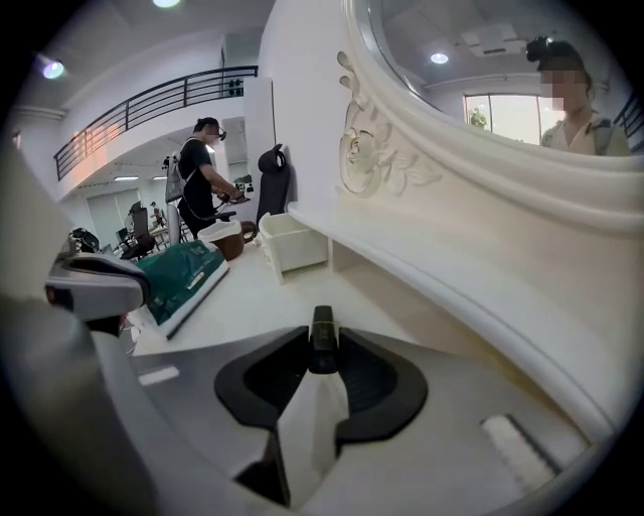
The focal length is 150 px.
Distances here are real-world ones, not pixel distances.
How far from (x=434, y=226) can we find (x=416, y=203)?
43 millimetres

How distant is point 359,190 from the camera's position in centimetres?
27.4

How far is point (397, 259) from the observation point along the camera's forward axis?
0.098 metres

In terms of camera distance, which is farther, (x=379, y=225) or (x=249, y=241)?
(x=249, y=241)

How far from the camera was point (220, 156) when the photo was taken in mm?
2451

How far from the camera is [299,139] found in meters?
0.579

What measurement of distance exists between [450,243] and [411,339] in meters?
0.100

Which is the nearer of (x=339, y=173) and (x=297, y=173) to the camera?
(x=339, y=173)

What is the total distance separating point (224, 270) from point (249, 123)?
57.08 inches

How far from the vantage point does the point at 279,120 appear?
87.9 centimetres

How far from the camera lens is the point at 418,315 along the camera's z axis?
15.0cm

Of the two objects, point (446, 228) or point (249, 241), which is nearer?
point (446, 228)

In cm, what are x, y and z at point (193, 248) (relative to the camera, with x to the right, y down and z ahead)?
(-22.0, -0.9, 20.9)

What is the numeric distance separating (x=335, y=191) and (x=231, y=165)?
3440 millimetres

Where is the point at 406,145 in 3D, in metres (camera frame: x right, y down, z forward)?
(0.108, -0.143, 0.162)

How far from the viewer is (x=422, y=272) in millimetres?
83

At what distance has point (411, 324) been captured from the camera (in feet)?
0.470
